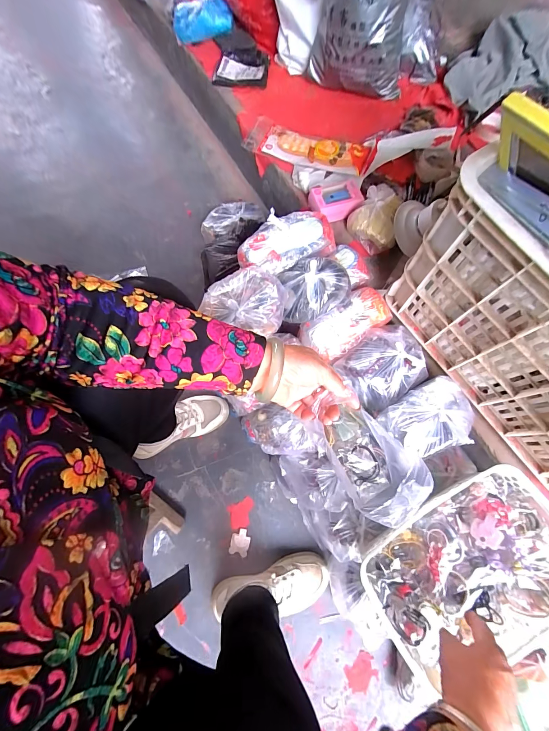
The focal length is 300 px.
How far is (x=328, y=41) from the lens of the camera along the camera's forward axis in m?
0.745

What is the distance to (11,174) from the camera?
3.468 feet

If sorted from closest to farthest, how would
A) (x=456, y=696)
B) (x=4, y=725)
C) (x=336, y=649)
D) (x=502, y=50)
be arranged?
(x=4, y=725) → (x=456, y=696) → (x=336, y=649) → (x=502, y=50)

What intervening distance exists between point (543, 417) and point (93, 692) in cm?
60.2

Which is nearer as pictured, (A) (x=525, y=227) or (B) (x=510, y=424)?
(A) (x=525, y=227)

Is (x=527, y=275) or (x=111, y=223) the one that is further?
(x=111, y=223)

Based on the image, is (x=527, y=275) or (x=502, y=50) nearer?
(x=527, y=275)

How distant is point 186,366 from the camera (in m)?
0.306

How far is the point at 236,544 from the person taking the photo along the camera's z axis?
2.207 ft

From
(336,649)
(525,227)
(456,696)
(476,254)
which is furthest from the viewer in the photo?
(336,649)

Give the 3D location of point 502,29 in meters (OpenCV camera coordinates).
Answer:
(0.597, -0.882, 0.796)

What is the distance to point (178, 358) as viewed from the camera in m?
0.302

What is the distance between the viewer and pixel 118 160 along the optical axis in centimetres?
113.4

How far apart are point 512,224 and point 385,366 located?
273mm

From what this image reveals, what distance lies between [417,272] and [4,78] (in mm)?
1894

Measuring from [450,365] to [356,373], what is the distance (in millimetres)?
187

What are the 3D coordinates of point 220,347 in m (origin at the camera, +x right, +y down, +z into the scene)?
(-0.055, -0.018, 0.308)

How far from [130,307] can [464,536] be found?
55.8 cm

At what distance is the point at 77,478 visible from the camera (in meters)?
0.229

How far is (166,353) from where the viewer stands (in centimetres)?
29.8

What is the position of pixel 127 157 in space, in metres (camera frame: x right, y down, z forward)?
(-0.547, -0.775, 1.128)

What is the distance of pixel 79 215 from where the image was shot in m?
0.942

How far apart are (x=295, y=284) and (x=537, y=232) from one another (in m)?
0.347
